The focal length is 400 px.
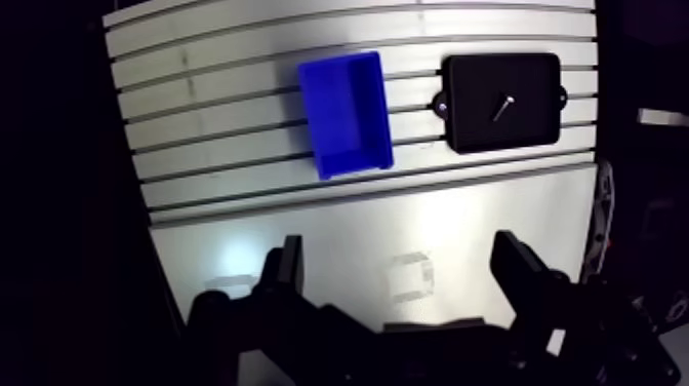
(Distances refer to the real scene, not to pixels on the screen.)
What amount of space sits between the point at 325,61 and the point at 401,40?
5.56 inches

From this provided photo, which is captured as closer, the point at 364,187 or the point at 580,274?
the point at 364,187

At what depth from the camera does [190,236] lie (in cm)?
61.4

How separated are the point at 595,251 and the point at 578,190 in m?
0.150

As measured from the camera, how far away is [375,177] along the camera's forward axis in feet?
1.985

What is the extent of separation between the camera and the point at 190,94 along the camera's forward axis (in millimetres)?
539

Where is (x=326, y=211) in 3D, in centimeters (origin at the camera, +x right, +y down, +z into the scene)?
(-0.5, 2.3, 60.8)

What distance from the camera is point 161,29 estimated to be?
0.498 meters

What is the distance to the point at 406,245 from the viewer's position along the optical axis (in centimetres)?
63.8

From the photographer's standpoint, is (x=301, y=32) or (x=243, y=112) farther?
(x=243, y=112)

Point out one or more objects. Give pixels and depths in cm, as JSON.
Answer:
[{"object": "blue rectangular plastic bin", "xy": [349, 112], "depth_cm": 56.0}, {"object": "slotted aluminium table", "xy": [462, 210], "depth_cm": 62.1}, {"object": "flat black square tray", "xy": [526, 124], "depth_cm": 57.5}]

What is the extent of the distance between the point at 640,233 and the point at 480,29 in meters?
2.144

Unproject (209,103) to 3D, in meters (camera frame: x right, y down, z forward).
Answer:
(-0.176, -0.138, 0.550)

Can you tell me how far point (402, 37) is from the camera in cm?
52.3

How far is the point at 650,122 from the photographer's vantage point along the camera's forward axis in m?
1.556

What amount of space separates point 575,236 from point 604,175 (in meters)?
0.132

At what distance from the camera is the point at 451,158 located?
59.6cm

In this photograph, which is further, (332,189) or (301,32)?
(332,189)
